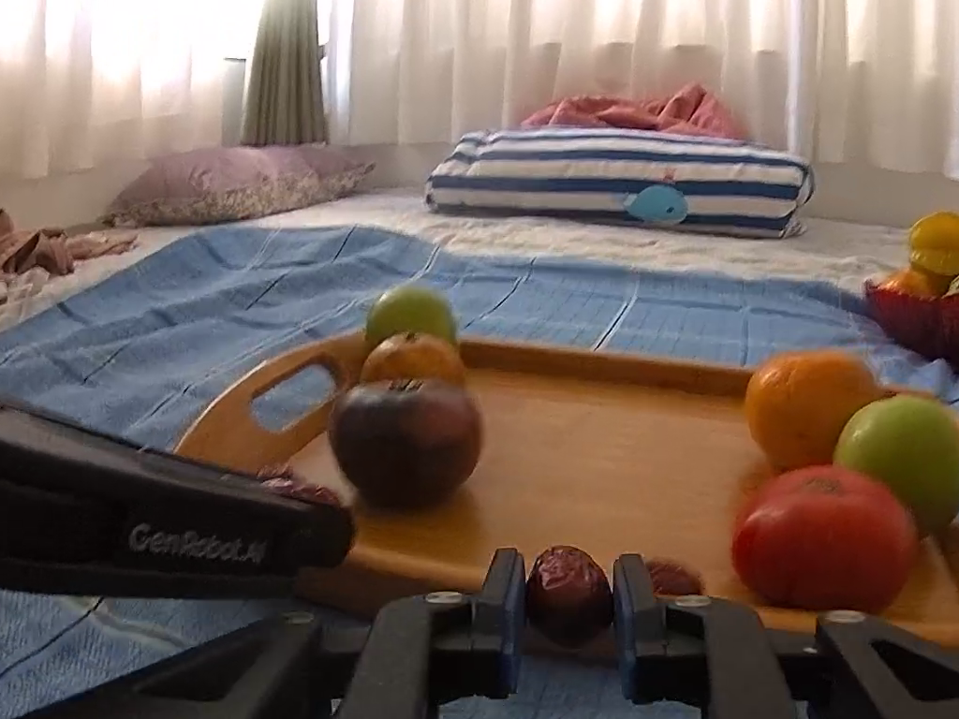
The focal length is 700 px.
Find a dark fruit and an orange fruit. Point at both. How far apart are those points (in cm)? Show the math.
Dark fruit: pixel (408, 441), depth ≈ 25.7 cm
Orange fruit: pixel (804, 395), depth ≈ 29.7 cm
Difference in the image plane ≈ 16.4 cm
Depth difference = 29.7 - 25.7 = 4.0 cm
Total distance = sqrt(difference in the image plane^2 + depth difference^2) = sqrt(16.4^2 + 4.0^2) = 16.9 cm
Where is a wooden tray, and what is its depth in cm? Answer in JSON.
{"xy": [606, 454], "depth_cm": 33.6}
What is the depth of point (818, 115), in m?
1.540
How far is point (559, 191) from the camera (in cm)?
121.7
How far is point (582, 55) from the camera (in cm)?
165.0
